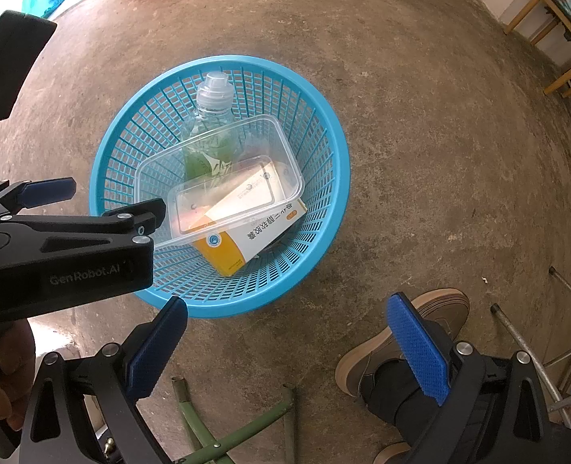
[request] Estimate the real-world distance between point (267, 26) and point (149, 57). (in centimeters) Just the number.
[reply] 24.4
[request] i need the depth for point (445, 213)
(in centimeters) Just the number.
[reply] 36.2
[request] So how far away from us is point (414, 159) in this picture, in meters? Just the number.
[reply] 0.358
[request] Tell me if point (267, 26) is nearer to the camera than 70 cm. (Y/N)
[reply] Y
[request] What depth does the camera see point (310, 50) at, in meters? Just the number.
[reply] 0.352
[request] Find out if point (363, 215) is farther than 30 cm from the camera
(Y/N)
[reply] Y
